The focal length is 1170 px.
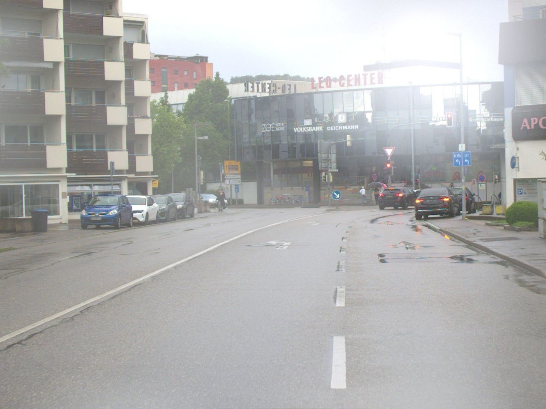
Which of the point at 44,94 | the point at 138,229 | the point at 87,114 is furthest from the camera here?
the point at 87,114

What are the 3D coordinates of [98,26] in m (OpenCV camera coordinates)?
(-10.67, -10.85, 71.51)

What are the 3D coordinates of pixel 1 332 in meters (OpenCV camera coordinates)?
(-2.91, 1.37, 12.56)

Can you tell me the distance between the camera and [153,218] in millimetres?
56656

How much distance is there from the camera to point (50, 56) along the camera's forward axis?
6052 cm

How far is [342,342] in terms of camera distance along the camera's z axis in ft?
37.6

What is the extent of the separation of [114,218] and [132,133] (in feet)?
76.5

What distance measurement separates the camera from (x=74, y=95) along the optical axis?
202ft

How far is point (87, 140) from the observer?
241 ft

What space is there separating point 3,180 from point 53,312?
1800 inches

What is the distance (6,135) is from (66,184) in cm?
716

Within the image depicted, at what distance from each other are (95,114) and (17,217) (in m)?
13.5

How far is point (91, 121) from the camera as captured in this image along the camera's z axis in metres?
71.4

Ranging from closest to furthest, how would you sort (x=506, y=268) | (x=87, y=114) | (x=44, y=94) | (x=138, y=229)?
(x=506, y=268), (x=138, y=229), (x=44, y=94), (x=87, y=114)

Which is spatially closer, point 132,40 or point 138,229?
point 138,229

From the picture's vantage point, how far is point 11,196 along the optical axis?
66703 millimetres

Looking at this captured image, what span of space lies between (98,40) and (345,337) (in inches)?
2522

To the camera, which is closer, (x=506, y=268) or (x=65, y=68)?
(x=506, y=268)

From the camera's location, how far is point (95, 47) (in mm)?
73799

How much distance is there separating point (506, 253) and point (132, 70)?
5135 cm

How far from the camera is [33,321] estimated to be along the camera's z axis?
44.0 feet

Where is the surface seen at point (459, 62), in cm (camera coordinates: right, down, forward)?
(379, -288, 2374)

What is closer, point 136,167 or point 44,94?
point 44,94
